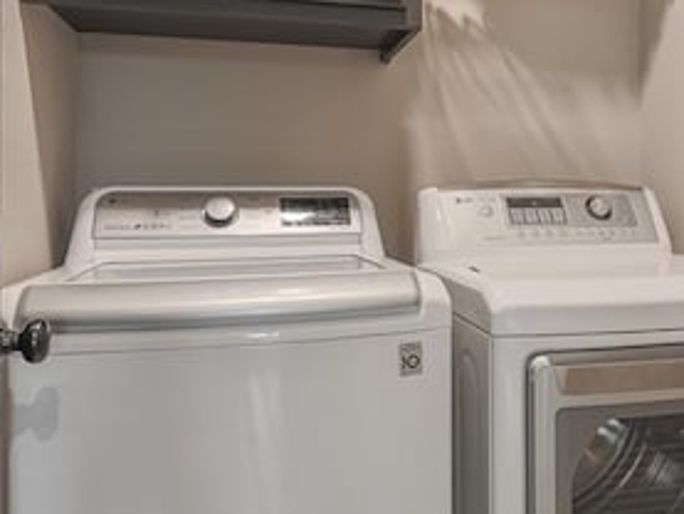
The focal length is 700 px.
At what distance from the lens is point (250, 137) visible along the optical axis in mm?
1927

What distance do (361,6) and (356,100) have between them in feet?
1.55

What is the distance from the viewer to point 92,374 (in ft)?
3.54

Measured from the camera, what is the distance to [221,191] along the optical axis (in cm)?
167

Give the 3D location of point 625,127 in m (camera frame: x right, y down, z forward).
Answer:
(0.90, -0.41, 2.06)

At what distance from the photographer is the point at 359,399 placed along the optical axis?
113 cm

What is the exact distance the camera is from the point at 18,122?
4.41 feet

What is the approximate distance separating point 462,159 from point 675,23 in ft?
2.38

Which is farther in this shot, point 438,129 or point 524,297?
point 438,129

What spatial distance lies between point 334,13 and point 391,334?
755 mm

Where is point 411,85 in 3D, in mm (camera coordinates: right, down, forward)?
(208, -499, 1972)

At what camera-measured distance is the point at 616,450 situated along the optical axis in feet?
3.93

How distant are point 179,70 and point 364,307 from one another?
107 cm

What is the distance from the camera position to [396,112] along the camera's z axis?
1973 millimetres

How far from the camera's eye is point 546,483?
1153 millimetres

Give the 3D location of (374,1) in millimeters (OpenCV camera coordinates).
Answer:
(76, -555, 1476)

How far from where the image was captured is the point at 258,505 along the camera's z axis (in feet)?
3.64

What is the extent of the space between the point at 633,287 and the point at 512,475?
383 mm

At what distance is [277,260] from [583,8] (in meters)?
1.25

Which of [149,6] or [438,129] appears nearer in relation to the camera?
[149,6]

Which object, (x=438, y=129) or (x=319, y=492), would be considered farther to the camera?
(x=438, y=129)

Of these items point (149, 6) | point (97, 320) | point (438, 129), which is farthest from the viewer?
point (438, 129)

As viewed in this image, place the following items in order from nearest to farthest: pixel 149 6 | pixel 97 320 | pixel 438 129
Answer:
1. pixel 97 320
2. pixel 149 6
3. pixel 438 129
